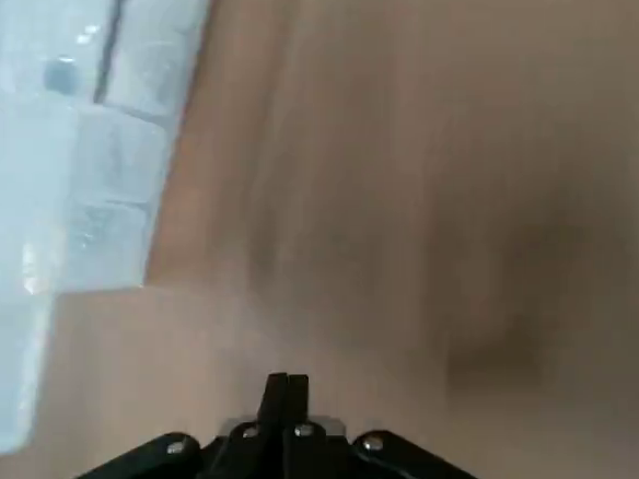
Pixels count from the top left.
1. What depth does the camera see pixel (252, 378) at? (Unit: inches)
Roughly 8.8 inches from the viewpoint.
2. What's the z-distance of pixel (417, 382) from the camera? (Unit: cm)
16.9 centimetres.
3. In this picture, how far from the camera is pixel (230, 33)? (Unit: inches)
The camera is 9.7 inches from pixel (230, 33).
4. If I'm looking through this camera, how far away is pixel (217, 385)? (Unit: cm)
The depth is 23.9 centimetres.
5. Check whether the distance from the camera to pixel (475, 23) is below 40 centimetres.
yes
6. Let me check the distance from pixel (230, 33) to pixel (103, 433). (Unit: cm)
My estimate is 29.4 centimetres.
